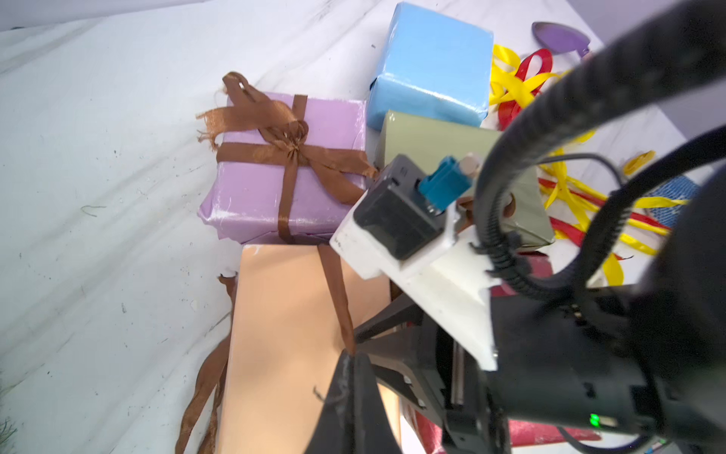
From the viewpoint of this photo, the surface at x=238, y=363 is 7.4 inches away.
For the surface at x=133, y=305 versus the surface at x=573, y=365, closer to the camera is the surface at x=573, y=365.
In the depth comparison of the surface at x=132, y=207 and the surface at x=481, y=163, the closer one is the surface at x=481, y=163.
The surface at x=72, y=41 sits 13.4 inches from the camera.
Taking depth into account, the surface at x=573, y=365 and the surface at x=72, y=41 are 23.6 inches apart.
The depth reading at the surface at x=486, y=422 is 4.3 inches.
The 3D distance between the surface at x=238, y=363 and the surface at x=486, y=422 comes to 6.5 inches.
